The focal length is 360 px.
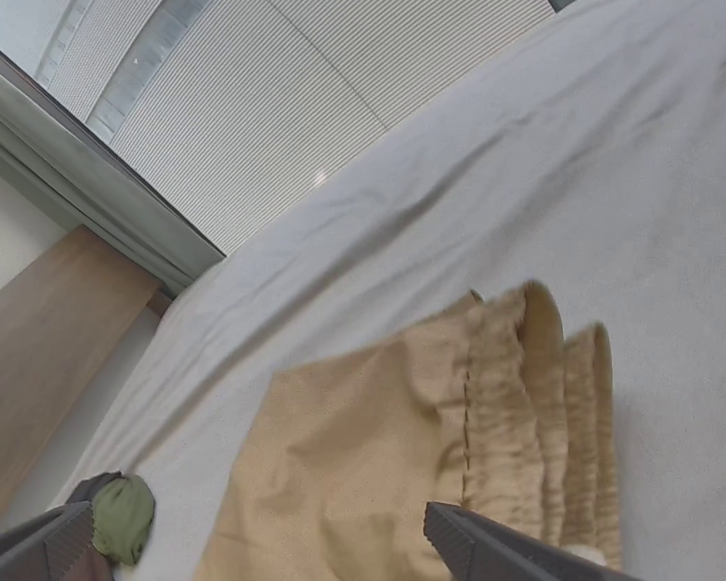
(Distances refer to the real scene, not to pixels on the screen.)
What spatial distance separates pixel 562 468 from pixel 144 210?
49.55 inches

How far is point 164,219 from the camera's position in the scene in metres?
1.079

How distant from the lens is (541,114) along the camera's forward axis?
1.419 feet

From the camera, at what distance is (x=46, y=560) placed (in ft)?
0.144

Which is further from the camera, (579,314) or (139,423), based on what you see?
(139,423)

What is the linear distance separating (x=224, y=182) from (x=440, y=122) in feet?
2.481

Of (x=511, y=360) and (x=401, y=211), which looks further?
(x=401, y=211)

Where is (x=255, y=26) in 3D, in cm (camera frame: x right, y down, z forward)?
(-25.7, -76.9, 88.0)

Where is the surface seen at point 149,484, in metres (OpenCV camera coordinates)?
(-0.268, 0.256, 0.367)

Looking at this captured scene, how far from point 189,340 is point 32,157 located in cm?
93.3

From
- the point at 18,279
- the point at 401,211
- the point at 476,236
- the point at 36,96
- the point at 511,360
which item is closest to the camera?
the point at 511,360

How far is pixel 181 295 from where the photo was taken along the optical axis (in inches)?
46.46

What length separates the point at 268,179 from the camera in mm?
1127

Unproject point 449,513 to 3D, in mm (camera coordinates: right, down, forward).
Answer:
(24, 54, 81)

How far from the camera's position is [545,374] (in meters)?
0.148

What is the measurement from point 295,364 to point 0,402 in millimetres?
852

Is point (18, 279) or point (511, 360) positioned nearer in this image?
point (511, 360)

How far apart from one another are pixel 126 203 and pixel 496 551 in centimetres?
128.2

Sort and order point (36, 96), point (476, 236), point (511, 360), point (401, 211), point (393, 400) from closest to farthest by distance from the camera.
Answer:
point (511, 360) → point (393, 400) → point (476, 236) → point (401, 211) → point (36, 96)

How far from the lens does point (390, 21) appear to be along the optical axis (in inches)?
35.29

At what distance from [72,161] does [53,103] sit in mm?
325

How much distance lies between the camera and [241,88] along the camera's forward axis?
3.195 feet

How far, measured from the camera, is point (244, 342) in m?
0.476
